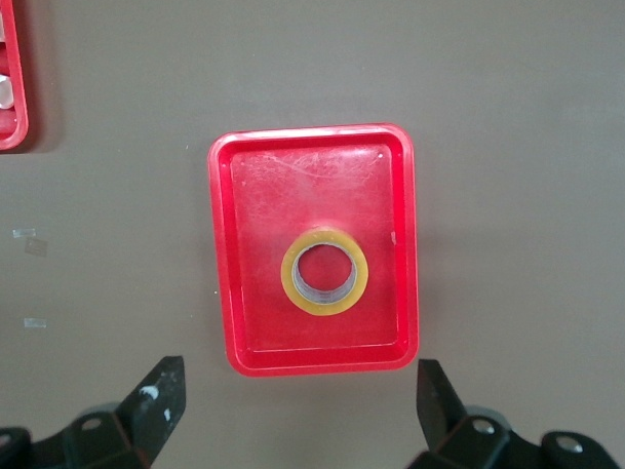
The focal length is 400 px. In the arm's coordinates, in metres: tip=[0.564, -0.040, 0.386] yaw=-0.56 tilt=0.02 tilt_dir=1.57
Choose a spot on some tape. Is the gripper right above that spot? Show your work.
Tape: pixel (325, 272)
Spot straight below the gripper: (322, 244)
Gap right in the image ≈ 0.002 m
Gap up in the image ≈ -0.047 m
Image right, in the arm's axes = (cos(yaw), sin(yaw)) = (cos(-0.56), sin(-0.56)) = (0.847, -0.531)
Image up, in the arm's axes = (-sin(yaw), cos(yaw)) = (0.531, 0.847)
Move = gap right · image right + gap up · image up = 0.002 · (0.847, -0.531) + (-0.047) · (0.531, 0.847) = (-0.023, -0.041) m
Goal = tip + move = (0.564, -0.040) + (-0.023, -0.041) = (0.541, -0.081) m
Length of the move = √((-0.023)² + (-0.041)²) = 0.047 m
Lined up (within 0.02 m)? 0.047 ≥ 0.02, so no
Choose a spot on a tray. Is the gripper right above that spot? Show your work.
Tray: pixel (225, 283)
Spot straight below the gripper: (322, 244)
Gap right in the image ≈ -0.132 m
Gap up in the image ≈ -0.055 m
Image right, in the arm's axes = (cos(yaw), sin(yaw)) = (cos(-0.56), sin(-0.56)) = (0.847, -0.531)
Image up, in the arm's axes = (-sin(yaw), cos(yaw)) = (0.531, 0.847)
Move = gap right · image right + gap up · image up = -0.132 · (0.847, -0.531) + (-0.055) · (0.531, 0.847) = (-0.141, 0.024) m
Goal = tip + move = (0.564, -0.040) + (-0.141, 0.024) = (0.423, -0.016) m
Length of the move = √((-0.141)² + 0.024²) = 0.143 m
Lined up (within 0.02 m)? 0.143 ≥ 0.02, so no
